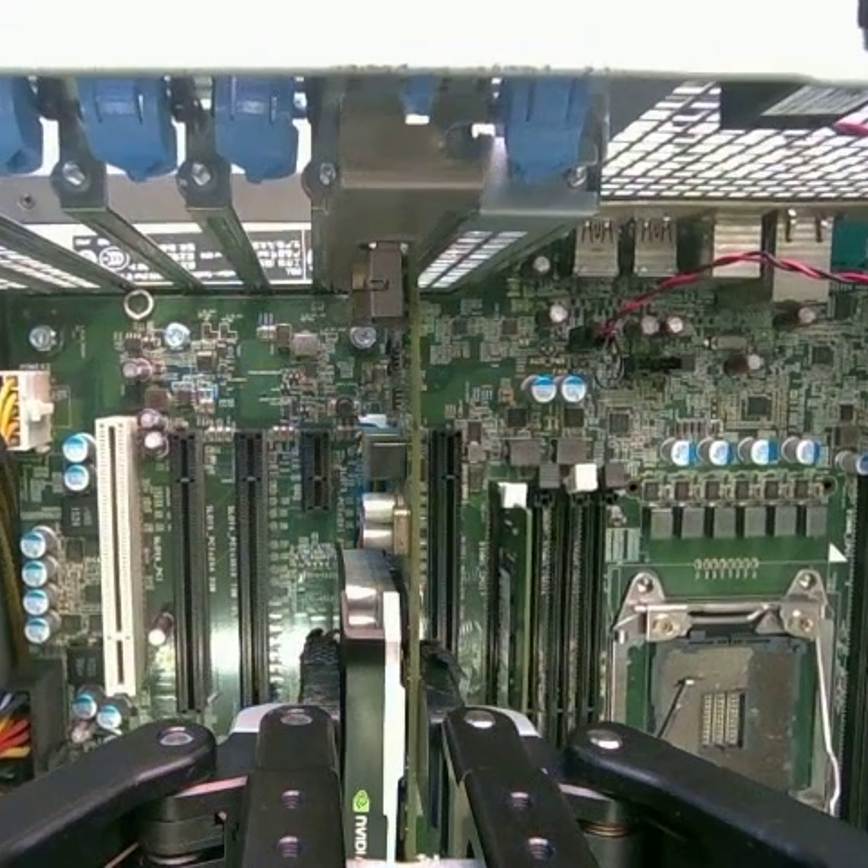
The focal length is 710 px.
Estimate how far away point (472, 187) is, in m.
0.116
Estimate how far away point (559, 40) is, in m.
0.074
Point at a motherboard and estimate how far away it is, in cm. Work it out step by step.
Pixel: (635, 510)
Opposite edges: (21, 475), (854, 544)
Size in pixels = sqrt((854 - 21)**2 + (544 - 475)**2) = 836 px
True size ~ 27.4 cm
Distance = focal length * true size / size in pixels = 710 * 27.4 / 836 = 23.3 cm
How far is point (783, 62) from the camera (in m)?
0.076
